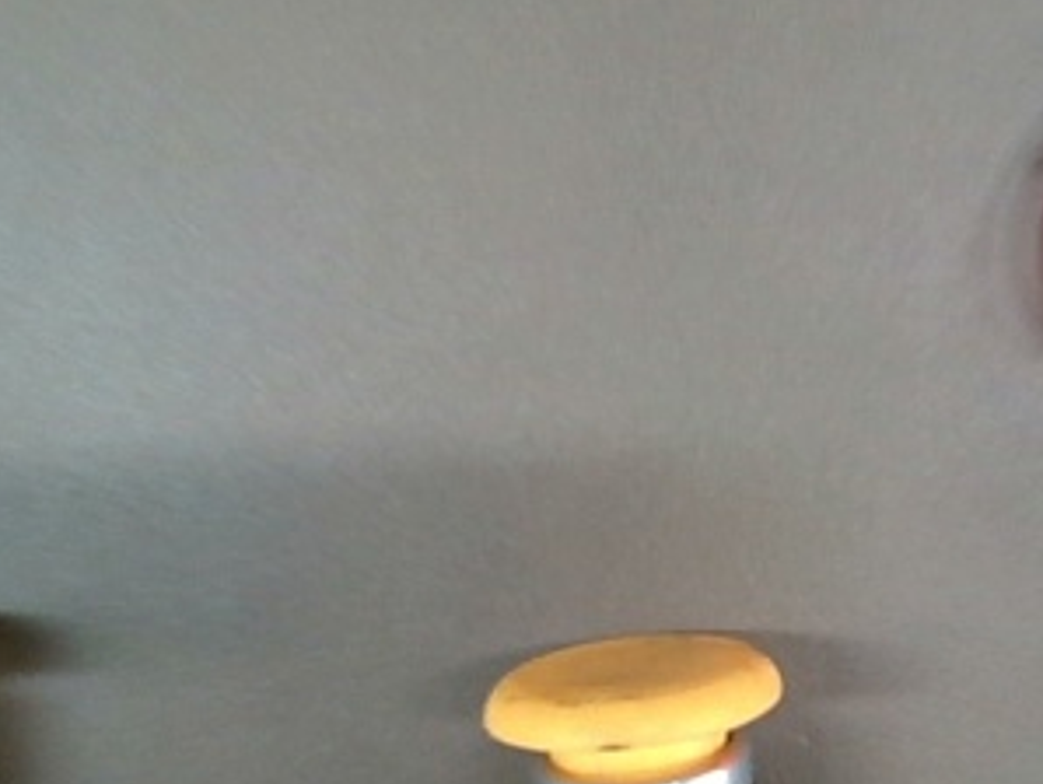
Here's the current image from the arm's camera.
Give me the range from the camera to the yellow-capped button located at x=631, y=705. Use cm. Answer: 17.0 cm.
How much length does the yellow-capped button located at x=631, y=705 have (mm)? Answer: 39 mm.
